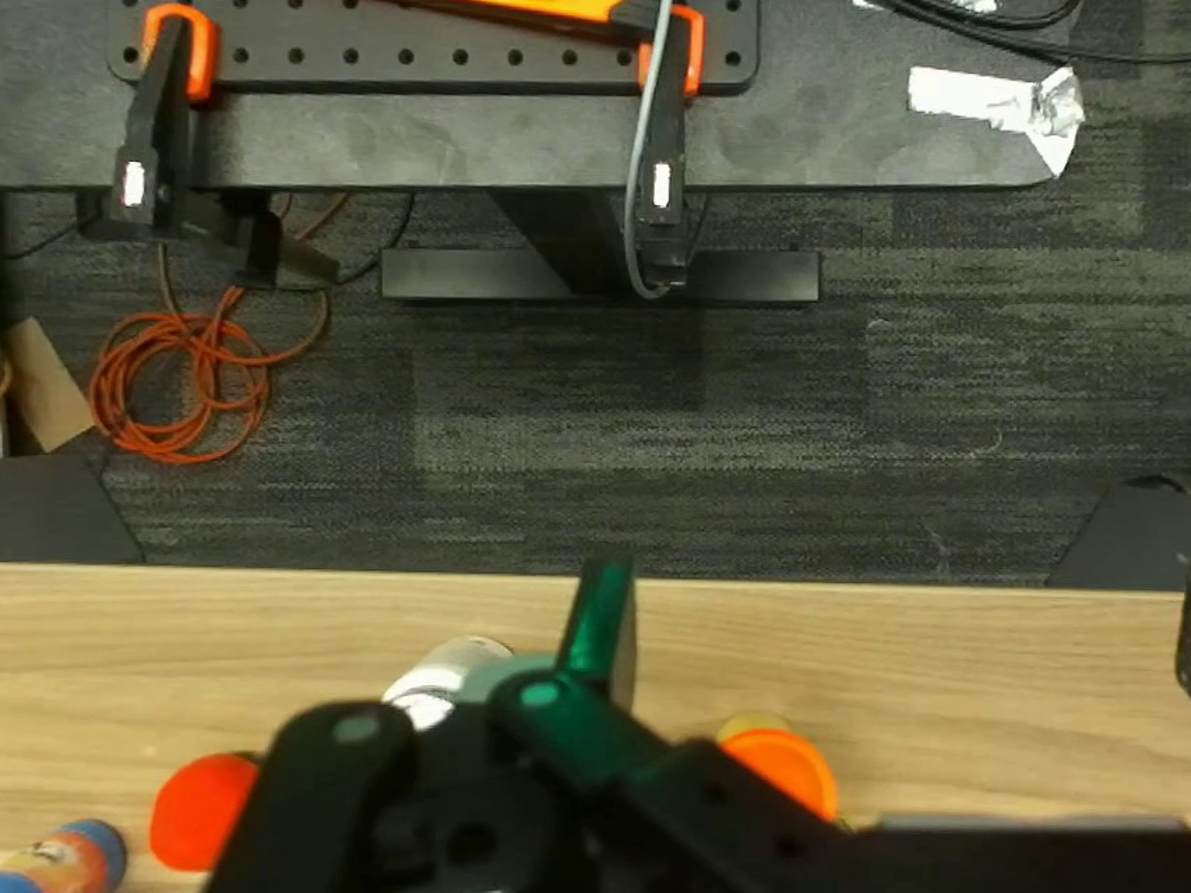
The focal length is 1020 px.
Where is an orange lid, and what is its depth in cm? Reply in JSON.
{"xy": [779, 754], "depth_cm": 37.4}
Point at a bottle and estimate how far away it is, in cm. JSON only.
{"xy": [60, 875], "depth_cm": 38.2}
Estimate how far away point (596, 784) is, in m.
0.094
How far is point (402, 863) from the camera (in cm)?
10.5
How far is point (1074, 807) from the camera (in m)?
0.432
